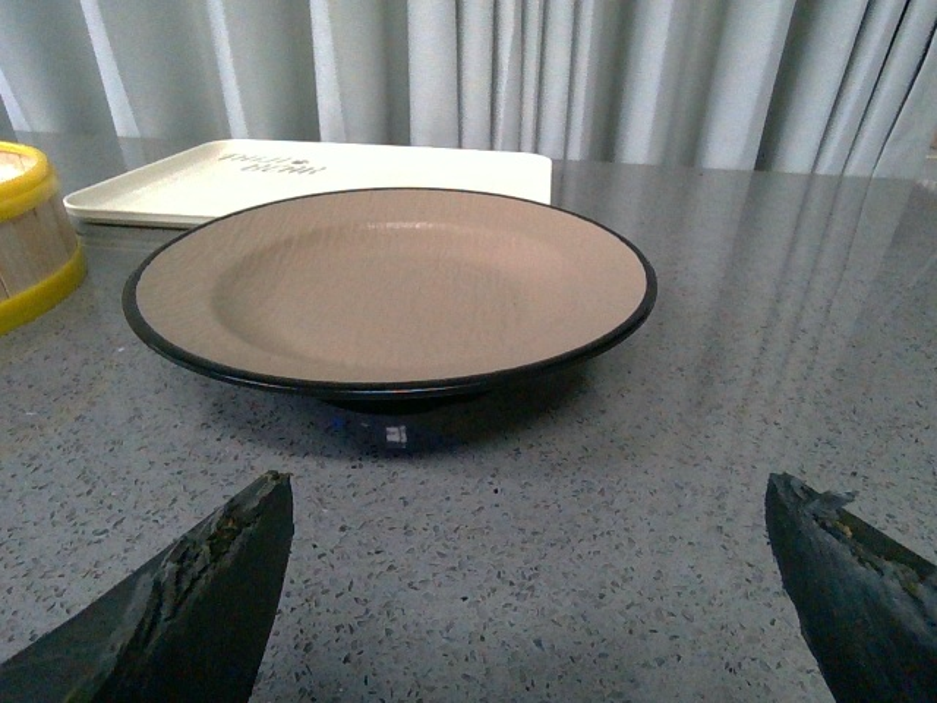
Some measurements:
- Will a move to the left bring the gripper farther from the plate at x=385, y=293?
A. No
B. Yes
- A
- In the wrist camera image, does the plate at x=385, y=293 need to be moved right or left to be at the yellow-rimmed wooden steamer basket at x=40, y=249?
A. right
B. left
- B
